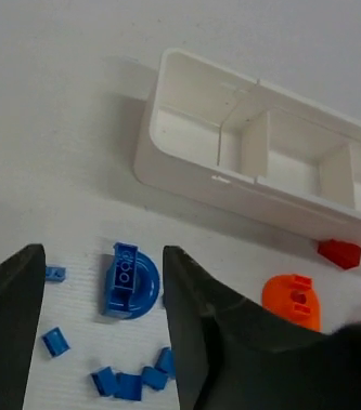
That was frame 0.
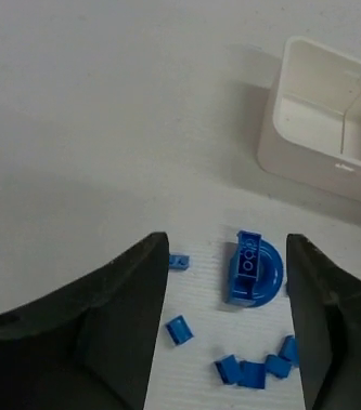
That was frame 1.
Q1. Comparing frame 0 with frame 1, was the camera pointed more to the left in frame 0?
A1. no

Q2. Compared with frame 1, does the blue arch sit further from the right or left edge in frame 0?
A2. right

